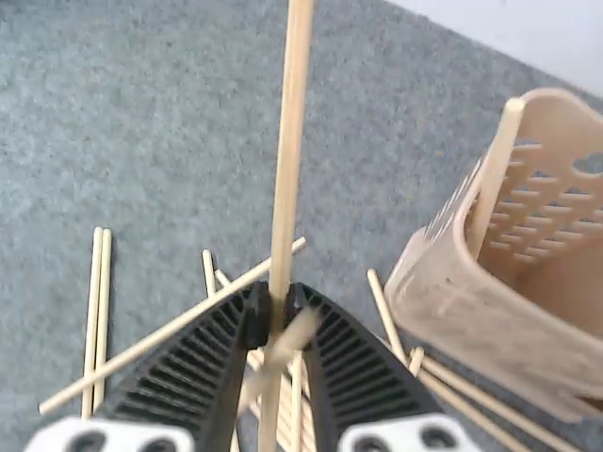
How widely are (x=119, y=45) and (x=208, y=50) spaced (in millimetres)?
74

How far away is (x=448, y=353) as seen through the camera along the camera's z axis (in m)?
0.274

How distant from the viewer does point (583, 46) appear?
29.4 centimetres

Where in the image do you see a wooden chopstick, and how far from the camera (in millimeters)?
(288, 141), 117 millimeters

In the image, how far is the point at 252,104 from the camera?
330mm

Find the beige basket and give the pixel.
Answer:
(509, 282)

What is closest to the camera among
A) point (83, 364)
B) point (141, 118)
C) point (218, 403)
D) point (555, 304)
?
point (218, 403)

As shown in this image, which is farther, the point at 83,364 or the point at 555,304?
the point at 83,364

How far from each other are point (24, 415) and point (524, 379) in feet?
0.999

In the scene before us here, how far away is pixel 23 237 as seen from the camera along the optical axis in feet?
0.988

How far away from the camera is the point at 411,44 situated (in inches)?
13.49

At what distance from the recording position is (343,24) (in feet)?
1.146

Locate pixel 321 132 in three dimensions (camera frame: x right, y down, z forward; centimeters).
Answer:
(0.8, -7.2, 32.2)

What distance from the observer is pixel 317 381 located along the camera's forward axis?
9.5 cm

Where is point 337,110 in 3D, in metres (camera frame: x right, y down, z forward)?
(0.021, -0.089, 0.327)

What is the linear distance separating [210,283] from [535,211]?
7.91 inches

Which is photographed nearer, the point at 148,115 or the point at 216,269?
the point at 216,269

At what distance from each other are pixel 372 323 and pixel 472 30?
241 millimetres

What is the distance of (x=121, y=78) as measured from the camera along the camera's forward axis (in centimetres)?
33.8
